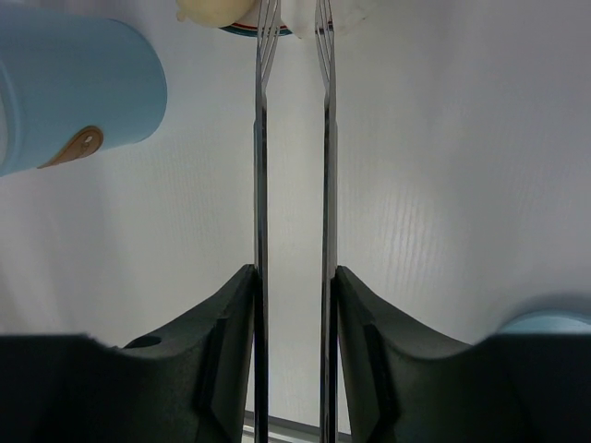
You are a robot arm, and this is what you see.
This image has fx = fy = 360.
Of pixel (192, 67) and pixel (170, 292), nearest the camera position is pixel (192, 67).
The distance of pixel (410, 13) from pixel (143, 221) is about 12.0 inches.
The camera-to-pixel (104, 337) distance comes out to 18.3 inches.
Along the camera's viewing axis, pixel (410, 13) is 9.5 inches out.
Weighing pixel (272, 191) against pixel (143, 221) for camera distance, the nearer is pixel (272, 191).
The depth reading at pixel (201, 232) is 14.1 inches.
